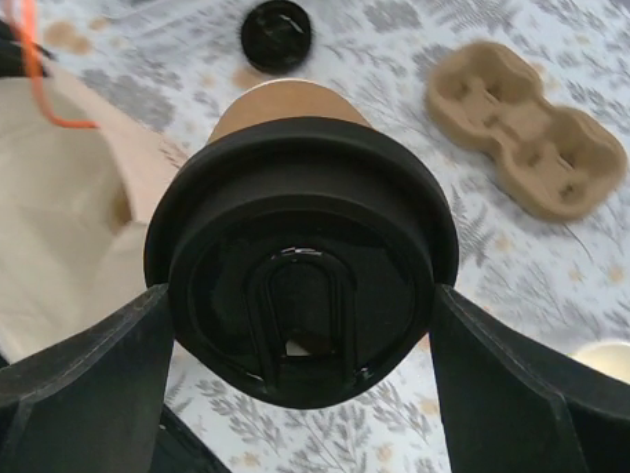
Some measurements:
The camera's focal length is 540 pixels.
Query: If the black lid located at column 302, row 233 gets picked up only if it is not closer to the camera than the cup, does the black lid get picked up?
Result: no
Query: Suppose the robot picks up the cup, then the black lid. Which way does its hand move between the picks, left or right?
Result: left
Query: If the arm must stay on the far side of the cup from the black lid, which side of the cup should it be on, right or left?
Result: right
Query: Would the black lid need a longer hook than the cup to pull it in to the camera?
Result: no
